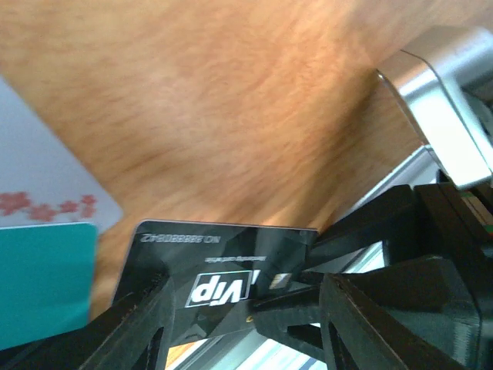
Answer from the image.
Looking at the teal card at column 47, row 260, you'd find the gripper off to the right in this shot.
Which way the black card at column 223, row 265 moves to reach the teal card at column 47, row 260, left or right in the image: left.
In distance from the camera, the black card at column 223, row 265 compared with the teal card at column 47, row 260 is farther.
